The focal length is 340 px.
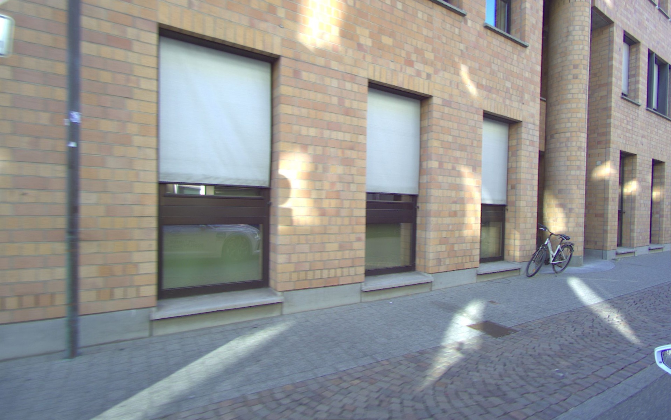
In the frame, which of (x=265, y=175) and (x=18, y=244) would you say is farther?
(x=265, y=175)

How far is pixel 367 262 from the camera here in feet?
20.6

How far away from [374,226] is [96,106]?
4458mm

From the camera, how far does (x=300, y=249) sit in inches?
192

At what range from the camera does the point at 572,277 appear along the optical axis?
7.78 metres

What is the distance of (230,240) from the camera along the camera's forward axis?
4928 mm

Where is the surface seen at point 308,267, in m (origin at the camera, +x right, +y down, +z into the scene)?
(-0.42, 0.76, 4.94)

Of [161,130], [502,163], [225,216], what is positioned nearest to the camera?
[161,130]

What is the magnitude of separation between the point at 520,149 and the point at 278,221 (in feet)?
20.5

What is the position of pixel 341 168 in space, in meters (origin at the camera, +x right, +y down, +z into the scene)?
(0.06, -0.64, 5.26)

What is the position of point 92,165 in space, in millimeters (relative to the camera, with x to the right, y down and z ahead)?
(-2579, -475, 3610)

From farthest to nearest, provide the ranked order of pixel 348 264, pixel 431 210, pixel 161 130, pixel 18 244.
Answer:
pixel 431 210
pixel 348 264
pixel 161 130
pixel 18 244

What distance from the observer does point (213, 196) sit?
15.0 ft

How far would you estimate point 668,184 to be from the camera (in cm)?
1443

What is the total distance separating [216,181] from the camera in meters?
4.57

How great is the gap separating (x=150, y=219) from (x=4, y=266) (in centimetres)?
128

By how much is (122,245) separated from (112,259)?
0.16 meters

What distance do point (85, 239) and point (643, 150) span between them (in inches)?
660

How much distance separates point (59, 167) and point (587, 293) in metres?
8.36

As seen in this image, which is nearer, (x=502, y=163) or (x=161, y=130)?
(x=161, y=130)

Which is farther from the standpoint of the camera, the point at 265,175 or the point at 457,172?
the point at 457,172

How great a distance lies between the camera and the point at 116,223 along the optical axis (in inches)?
147

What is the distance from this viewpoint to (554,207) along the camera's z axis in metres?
9.66
